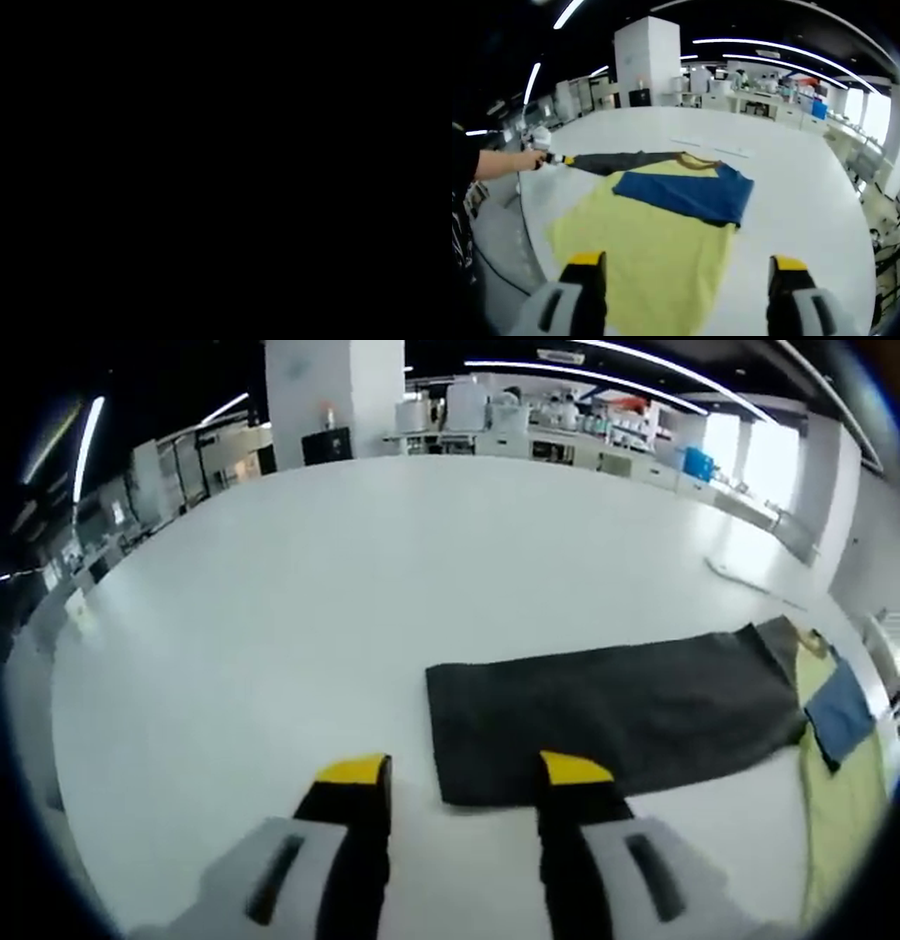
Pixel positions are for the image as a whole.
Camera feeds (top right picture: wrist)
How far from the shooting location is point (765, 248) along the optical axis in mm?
195

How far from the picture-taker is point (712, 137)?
0.585m

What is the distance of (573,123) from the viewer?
136.7 cm

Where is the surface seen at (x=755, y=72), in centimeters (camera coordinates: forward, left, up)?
(418.5, -269.0, 347.1)

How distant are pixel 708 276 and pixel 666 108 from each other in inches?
44.99

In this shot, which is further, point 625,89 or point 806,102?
point 625,89

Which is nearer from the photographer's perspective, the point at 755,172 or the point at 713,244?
the point at 713,244

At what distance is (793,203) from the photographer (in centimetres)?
26.5

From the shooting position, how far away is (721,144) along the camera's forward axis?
1.718 feet

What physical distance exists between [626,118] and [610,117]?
0.237 metres

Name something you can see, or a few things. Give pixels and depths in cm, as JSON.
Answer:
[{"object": "yellow garment", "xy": [657, 252], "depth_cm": 21.7}, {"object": "table", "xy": [796, 185], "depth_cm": 30.9}, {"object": "dark garment", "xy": [620, 161], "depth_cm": 47.1}]

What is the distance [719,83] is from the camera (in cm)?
208.9

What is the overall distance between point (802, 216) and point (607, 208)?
0.419 m

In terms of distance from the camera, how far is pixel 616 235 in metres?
0.247

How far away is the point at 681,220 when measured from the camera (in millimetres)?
266

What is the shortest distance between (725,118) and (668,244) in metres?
0.777

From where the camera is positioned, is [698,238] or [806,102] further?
[806,102]

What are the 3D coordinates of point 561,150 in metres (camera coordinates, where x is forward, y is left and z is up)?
(0.691, 0.641, 0.116)
